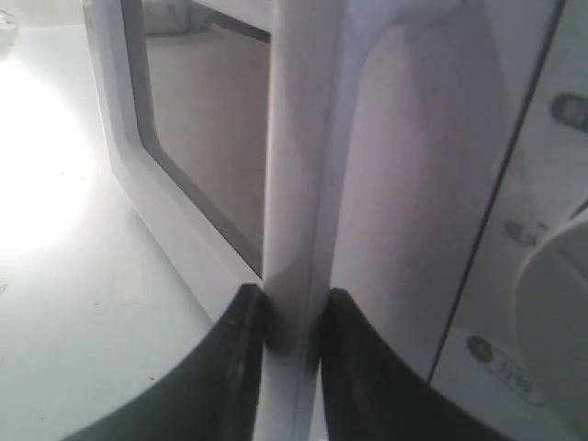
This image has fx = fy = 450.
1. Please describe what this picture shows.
The picture shows two dark gripper fingers at the bottom, in front of a pale vertical bar, with a light-coloured framed panel behind it and a white surface with rounded shapes on the right.
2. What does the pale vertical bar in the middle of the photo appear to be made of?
It appears to be made of smooth plastic or painted metal.
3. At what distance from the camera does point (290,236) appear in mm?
101 mm.
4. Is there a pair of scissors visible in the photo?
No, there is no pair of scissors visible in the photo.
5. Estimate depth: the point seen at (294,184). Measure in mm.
96 mm.
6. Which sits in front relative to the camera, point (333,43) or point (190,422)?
Point (190,422).
